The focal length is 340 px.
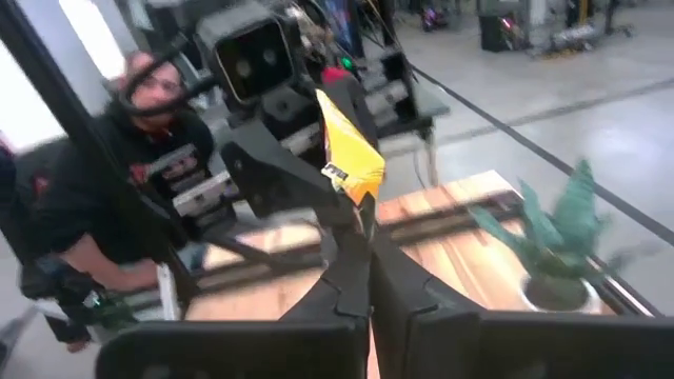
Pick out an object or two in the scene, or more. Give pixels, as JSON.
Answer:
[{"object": "yellow packet", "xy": [350, 158]}]

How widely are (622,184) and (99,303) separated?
2.507 metres

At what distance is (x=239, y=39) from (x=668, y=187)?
2.481 m

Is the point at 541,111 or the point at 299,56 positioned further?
the point at 541,111

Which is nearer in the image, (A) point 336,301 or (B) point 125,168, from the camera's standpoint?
(A) point 336,301

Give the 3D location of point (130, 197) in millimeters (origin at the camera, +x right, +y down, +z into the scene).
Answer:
(-360, 11, 598)

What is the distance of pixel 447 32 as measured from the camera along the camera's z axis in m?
5.869

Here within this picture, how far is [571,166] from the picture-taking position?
2.187 metres

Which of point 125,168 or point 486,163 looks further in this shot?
point 486,163

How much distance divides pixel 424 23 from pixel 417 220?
6.440 m

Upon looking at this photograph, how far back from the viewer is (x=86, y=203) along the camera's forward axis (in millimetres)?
977

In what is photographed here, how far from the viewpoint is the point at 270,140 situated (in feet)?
0.623

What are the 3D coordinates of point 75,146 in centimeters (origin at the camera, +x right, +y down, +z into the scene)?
(-41.4, -7.1, 54.1)

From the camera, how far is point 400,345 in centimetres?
6.9

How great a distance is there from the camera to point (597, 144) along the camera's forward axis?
231.8 centimetres

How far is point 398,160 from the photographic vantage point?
9.113 feet

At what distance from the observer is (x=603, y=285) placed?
0.526 meters

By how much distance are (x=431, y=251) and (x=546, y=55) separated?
4463 mm
